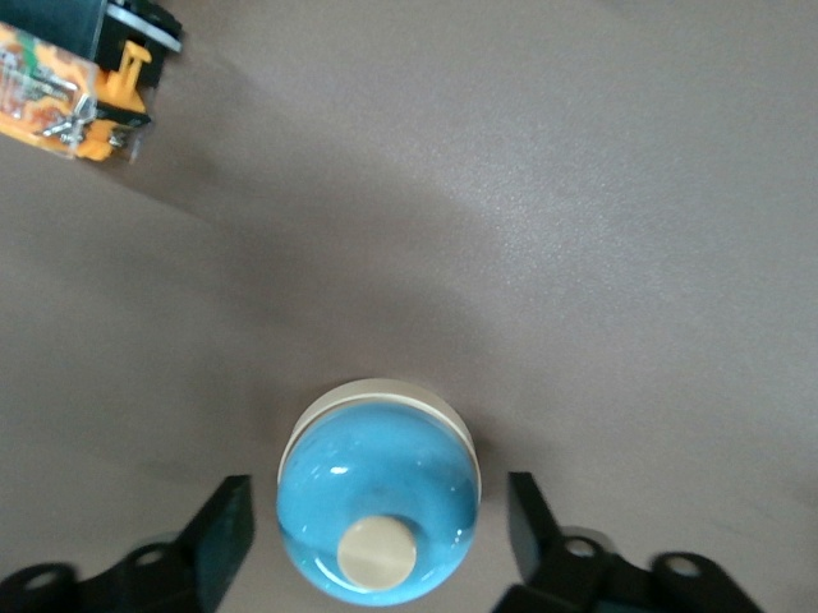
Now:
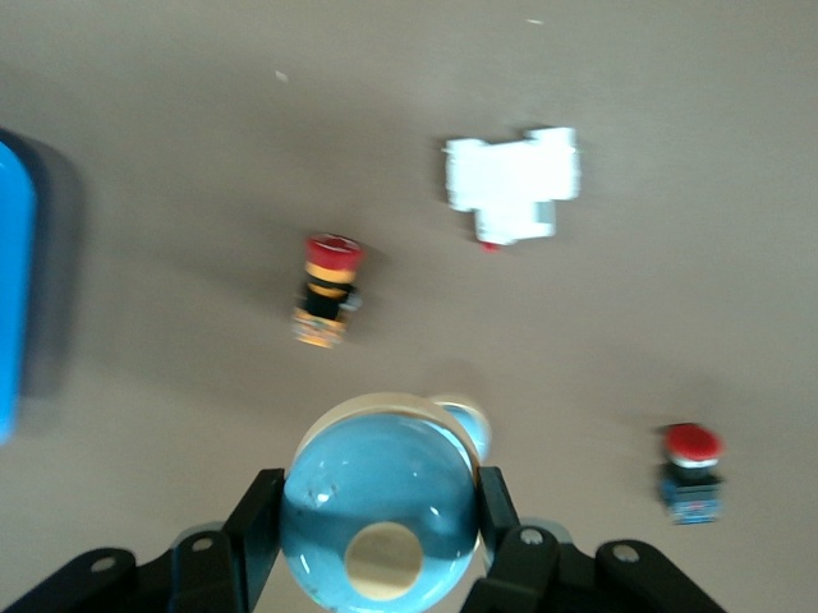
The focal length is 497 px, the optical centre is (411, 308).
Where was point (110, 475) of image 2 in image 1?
out of view
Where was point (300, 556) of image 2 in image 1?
moved
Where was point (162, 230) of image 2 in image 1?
out of view
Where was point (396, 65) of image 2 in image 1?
out of view
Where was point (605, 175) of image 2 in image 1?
out of view
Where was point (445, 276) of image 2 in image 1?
[428, 38]
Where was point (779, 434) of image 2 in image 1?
out of view
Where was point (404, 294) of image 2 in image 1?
[314, 73]
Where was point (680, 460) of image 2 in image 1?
out of view
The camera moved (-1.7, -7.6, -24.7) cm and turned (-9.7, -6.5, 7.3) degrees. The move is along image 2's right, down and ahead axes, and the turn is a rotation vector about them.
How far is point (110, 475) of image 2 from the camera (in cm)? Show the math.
In image 1: out of view, so can't triangulate
Depth by eye ~ 45.2 cm
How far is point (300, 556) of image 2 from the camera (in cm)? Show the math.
In image 1: it moved, so can't triangulate
Depth by eye ~ 13.1 cm
